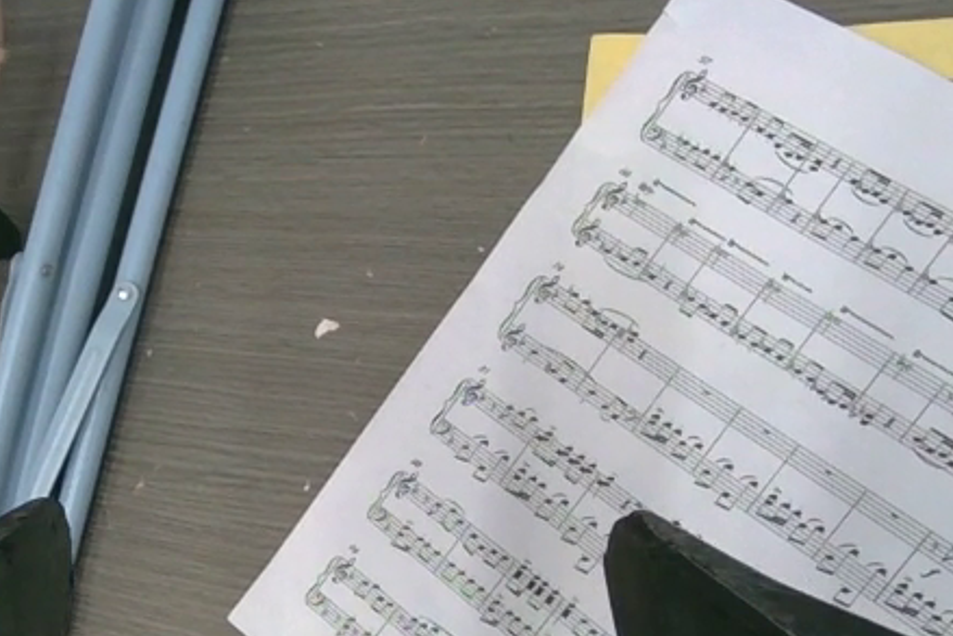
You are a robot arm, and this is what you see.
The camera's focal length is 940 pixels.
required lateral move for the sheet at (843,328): right
